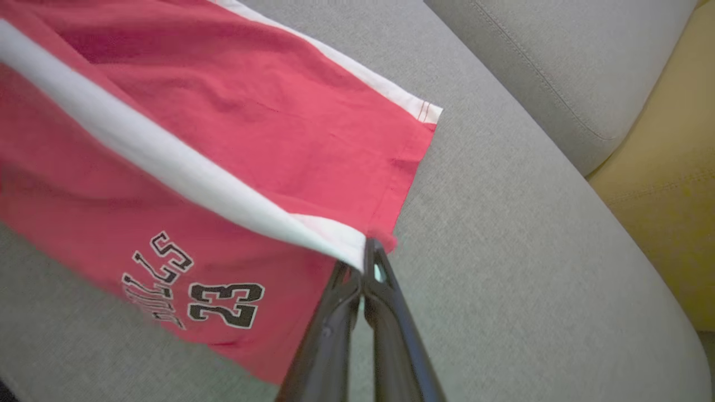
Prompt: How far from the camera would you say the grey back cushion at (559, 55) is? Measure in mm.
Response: 476 mm

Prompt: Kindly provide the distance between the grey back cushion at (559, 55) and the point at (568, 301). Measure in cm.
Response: 45.4 cm

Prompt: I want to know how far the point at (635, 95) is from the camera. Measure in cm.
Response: 53.3 cm

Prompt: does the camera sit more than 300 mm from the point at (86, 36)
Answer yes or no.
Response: no

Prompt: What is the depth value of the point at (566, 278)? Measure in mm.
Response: 281 mm

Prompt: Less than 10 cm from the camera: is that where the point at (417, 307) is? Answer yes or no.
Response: no

